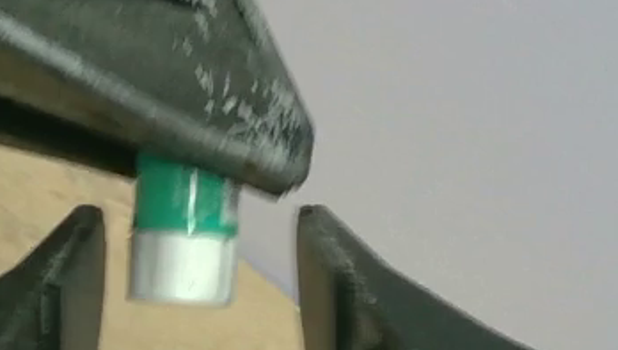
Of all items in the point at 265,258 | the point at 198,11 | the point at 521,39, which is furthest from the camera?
the point at 265,258

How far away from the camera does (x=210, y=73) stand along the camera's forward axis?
124 mm

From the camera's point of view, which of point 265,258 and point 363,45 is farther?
point 265,258

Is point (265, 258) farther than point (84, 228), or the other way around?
point (265, 258)

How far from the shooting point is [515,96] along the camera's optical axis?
1.639 ft

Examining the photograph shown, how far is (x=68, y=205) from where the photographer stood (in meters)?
0.55

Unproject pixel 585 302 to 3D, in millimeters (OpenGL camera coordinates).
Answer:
(189, -88, -566)

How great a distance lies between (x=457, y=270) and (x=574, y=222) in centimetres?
9.0

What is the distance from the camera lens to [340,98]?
1.747ft

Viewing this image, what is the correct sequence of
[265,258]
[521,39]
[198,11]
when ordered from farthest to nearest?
[265,258] > [521,39] > [198,11]

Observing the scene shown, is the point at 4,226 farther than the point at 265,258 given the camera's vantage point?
No

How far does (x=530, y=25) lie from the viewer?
0.47 m

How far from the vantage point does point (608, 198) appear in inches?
20.47

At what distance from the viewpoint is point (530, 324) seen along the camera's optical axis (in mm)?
589

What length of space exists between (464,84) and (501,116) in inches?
1.25

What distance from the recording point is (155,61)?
116mm

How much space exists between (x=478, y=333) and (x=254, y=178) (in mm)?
48

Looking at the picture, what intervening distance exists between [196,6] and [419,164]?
431 millimetres

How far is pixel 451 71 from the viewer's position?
19.74 inches

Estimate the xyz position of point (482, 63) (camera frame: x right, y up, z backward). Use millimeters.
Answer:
(106, 70, -494)

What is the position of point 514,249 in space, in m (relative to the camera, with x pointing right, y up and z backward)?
(0.140, -0.051, -0.559)

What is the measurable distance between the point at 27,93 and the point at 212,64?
1.24 inches

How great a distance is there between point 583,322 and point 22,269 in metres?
0.52
